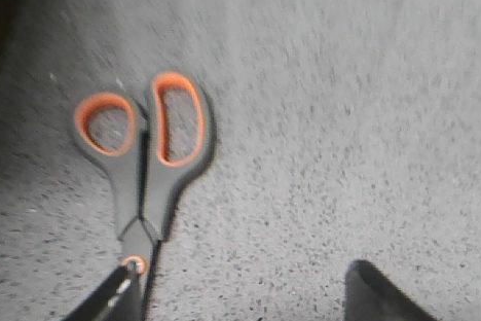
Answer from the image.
Question: The distance from the gripper fingertips to the scissors @ (149, 181) is what? A rough figure will do. Answer in a sentence.
Answer: Right now, the scissors @ (149, 181) is 15 cm from the gripper tips.

